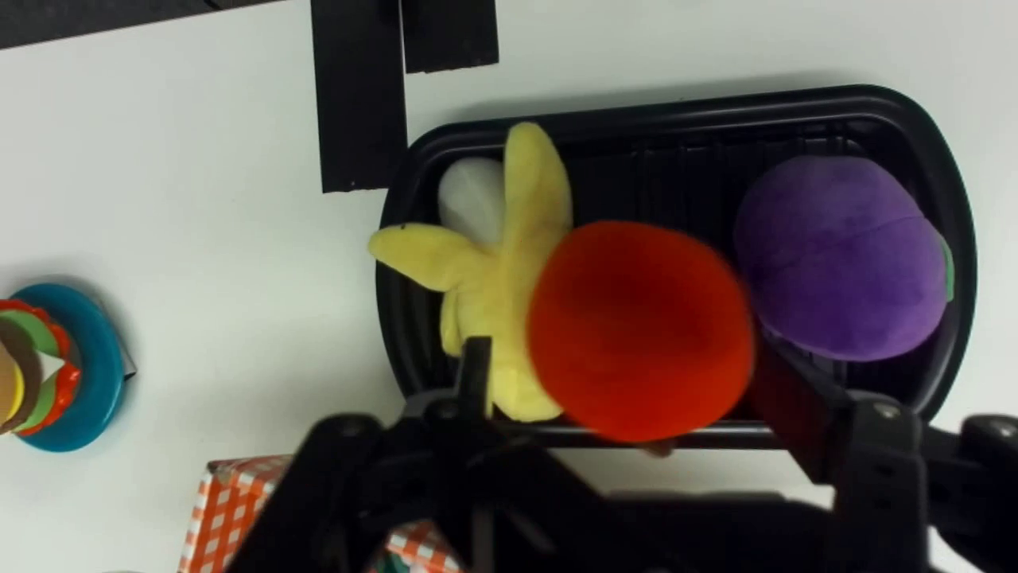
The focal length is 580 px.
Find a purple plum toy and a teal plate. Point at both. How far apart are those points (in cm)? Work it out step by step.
Purple plum toy: at (843, 255), depth ≈ 18.7 cm
Teal plate: at (96, 375), depth ≈ 33.5 cm
Offset in the image plane ≈ 34.9 cm
Depth offset = 33.5 − 18.7 = 14.8 cm
Total distance = √(offset in the image plane² + depth offset²) = √(34.9² + 14.8²) = 37.9 cm
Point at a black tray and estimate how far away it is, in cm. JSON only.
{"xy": [660, 116], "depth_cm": 25.6}
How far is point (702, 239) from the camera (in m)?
0.276
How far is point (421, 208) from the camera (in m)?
0.283
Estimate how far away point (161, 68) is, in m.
0.330
